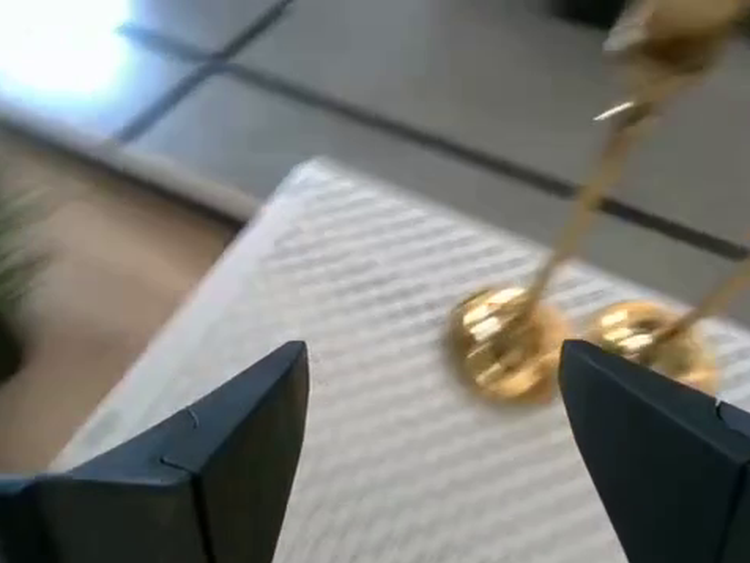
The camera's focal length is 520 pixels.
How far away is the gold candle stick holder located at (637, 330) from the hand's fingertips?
182 millimetres
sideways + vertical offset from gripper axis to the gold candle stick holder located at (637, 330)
109 millimetres to the right, 56 millimetres down
